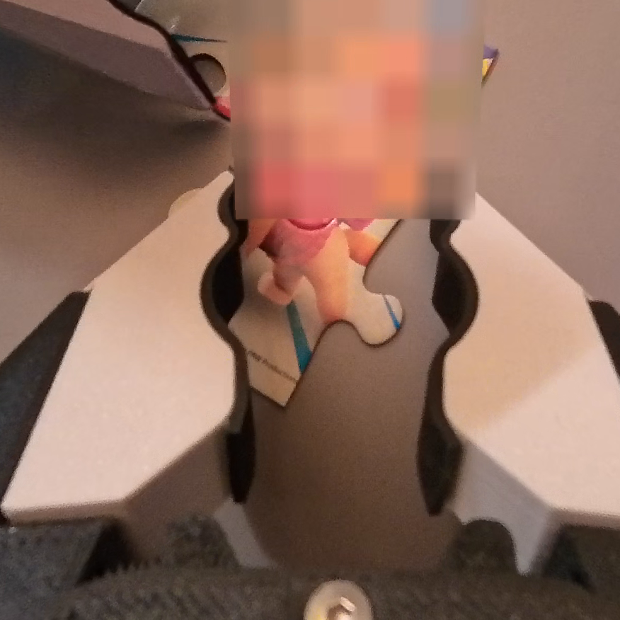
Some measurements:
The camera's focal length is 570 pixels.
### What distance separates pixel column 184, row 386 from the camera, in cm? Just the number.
8.0

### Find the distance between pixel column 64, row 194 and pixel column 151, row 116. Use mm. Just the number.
33

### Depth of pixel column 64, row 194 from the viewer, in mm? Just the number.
161

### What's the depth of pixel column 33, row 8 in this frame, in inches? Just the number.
4.3

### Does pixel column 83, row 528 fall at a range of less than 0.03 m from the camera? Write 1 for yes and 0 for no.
0

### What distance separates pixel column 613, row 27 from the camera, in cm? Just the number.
15.0

